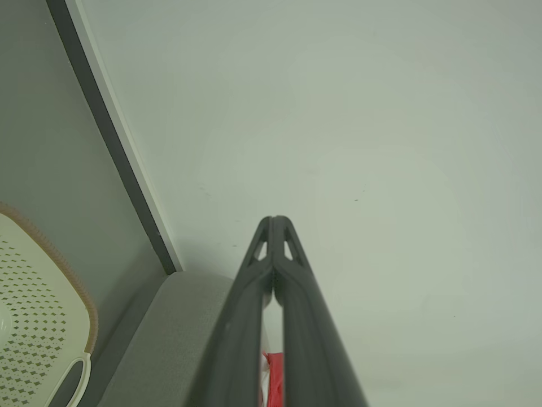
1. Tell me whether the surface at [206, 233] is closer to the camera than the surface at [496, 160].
No
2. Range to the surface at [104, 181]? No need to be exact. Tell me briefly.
Approximately 650 mm.
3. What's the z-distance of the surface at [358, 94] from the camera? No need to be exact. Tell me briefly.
556 mm from the camera.
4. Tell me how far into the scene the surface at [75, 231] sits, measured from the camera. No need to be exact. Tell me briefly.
Depth: 578 mm.
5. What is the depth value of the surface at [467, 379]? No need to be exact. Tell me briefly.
The depth is 984 mm.
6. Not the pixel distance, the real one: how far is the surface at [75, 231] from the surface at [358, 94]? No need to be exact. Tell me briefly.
About 674 mm.
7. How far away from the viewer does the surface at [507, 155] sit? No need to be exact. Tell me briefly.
The depth is 578 mm.
